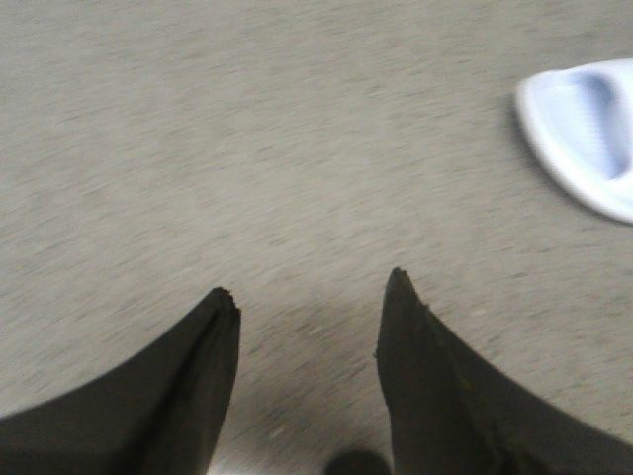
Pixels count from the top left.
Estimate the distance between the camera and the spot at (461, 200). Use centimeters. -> 29.1 cm
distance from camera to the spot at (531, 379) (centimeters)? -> 25.2 cm
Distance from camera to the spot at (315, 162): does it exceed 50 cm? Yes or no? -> No
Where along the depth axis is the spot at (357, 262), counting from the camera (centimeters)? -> 27.3 cm
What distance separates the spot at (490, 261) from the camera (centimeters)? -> 27.7 cm
